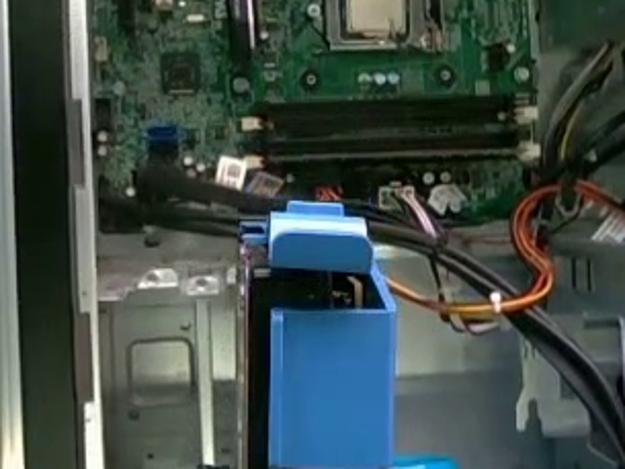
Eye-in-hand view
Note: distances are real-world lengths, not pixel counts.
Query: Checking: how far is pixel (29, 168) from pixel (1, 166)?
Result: 186 millimetres.
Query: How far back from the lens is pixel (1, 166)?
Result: 443 millimetres.
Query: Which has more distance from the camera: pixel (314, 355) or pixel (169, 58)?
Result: Pixel (169, 58).
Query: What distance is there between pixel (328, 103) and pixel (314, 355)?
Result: 324 millimetres.
